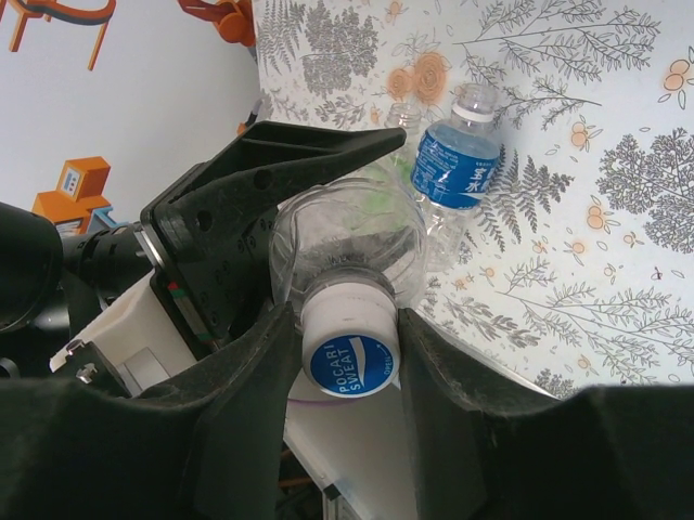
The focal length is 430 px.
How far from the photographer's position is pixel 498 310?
398 mm

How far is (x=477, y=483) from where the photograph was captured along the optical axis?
60 millimetres

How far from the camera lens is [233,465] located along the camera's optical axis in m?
0.069

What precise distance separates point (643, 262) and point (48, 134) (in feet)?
2.309

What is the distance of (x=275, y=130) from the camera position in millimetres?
221

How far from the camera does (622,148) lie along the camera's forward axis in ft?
0.907

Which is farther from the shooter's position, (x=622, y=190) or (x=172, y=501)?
(x=622, y=190)

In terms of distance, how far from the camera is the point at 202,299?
167 millimetres

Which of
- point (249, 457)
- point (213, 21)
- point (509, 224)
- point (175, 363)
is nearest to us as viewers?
point (249, 457)

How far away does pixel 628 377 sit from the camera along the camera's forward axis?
31.3 centimetres

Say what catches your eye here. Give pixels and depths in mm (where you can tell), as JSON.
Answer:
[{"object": "capped blue-label bottle", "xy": [458, 163], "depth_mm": 320}, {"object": "clear bottle", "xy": [347, 244]}]

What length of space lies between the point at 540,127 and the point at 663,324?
0.162 metres

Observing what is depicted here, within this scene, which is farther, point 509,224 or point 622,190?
point 509,224

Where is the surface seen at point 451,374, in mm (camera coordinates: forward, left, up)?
(85, -20, -23)

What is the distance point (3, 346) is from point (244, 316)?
12.3 cm

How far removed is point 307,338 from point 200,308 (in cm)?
6.0

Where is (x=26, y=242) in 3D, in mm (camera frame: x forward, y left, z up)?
(178, 136, 7)

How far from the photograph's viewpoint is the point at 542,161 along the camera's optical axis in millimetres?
324
